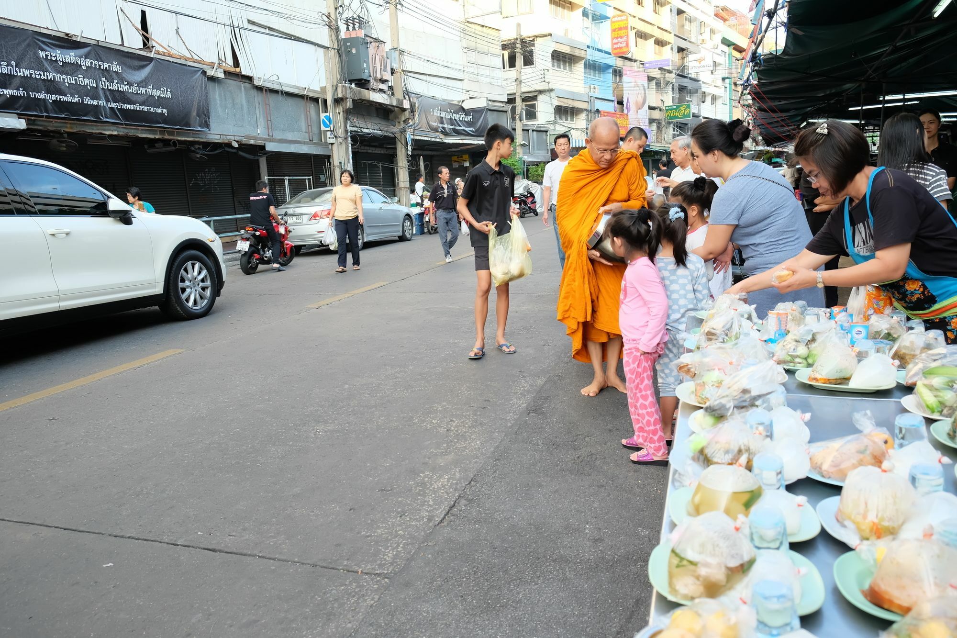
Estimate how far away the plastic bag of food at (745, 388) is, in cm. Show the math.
Endpoints: (704, 410), (783, 369)
True span ≈ 24.3 cm
Span in the image = √((783 − 704)² + (410 − 369)²) = 89 px
Focal length ≈ 670 px
Depth = focal length × true span ÷ span in the image = 670 × 24.3 ÷ 89 = 182.9 cm
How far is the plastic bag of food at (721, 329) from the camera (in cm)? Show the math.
Endpoints: (699, 335), (740, 335)
True span ≈ 15.3 cm
Span in the image = 740 − 699 = 41 px
Depth = focal length × true span ÷ span in the image = 670 × 15.3 ÷ 41 = 250.0 cm
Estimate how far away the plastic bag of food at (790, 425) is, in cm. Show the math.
Endpoints: (772, 431), (809, 432)
True span ≈ 9.0 cm
Span in the image = √((809 − 772)² + (432 − 431)²) = 37 px
Depth = focal length × true span ÷ span in the image = 670 × 9.0 ÷ 37 = 163.0 cm
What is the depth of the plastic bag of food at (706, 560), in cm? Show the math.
Endpoints: (711, 511), (712, 597)
True span ≈ 14.5 cm
Span in the image = √((712 − 711)² + (597 − 511)²) = 86 px
Depth = focal length × true span ÷ span in the image = 670 × 14.5 ÷ 86 = 113.0 cm
